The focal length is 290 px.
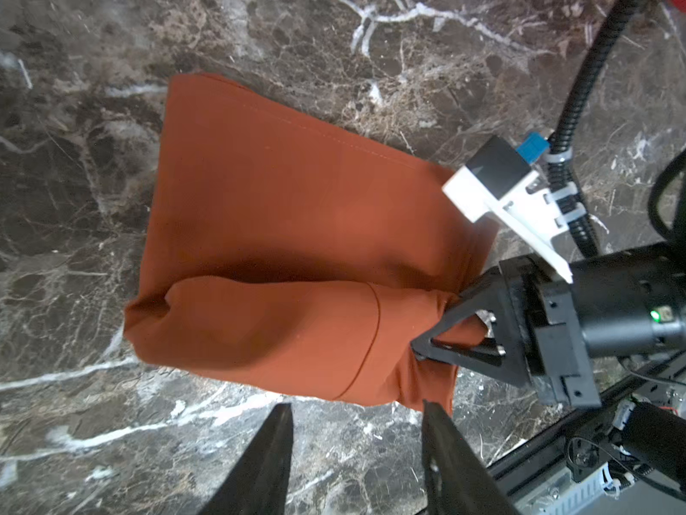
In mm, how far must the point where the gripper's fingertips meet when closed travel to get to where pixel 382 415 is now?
167

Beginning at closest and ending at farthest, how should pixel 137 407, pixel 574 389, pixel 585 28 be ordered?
pixel 574 389 < pixel 137 407 < pixel 585 28

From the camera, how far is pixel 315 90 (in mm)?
194

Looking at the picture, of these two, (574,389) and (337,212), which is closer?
(574,389)

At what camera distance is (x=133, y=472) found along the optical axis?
0.189 metres

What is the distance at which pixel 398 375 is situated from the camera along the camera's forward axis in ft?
0.695

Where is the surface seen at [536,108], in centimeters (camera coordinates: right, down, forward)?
(17.7, -12.7, 25.3)

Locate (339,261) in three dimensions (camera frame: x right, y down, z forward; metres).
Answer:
(-0.002, 0.003, 0.210)

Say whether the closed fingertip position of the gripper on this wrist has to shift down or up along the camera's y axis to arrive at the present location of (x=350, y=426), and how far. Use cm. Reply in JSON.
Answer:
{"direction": "down", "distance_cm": 7.8}

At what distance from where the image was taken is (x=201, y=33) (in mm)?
171

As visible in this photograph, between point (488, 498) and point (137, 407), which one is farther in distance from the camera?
point (137, 407)

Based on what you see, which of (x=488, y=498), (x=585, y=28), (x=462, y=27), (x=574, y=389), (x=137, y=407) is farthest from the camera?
(x=585, y=28)

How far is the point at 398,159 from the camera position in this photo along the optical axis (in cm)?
21.1

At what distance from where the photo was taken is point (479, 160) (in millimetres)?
173

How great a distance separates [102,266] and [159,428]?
0.102 meters

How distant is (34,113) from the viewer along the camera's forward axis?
154 mm

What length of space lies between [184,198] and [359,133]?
121mm

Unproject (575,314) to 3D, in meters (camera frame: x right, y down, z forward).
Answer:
(0.119, 0.027, 0.141)

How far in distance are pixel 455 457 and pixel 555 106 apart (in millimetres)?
312

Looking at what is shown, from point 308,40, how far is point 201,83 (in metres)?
0.073

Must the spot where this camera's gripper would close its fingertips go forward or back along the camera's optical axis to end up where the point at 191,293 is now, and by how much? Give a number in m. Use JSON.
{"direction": "forward", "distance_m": 0.050}

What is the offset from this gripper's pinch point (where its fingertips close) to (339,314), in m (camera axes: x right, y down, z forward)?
(-0.006, -0.021, 0.066)

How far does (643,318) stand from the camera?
0.144 m

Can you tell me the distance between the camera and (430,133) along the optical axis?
0.733ft

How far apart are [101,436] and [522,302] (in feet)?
0.871

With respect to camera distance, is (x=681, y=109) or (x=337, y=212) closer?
(x=337, y=212)

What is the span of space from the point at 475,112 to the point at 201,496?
13.38 inches
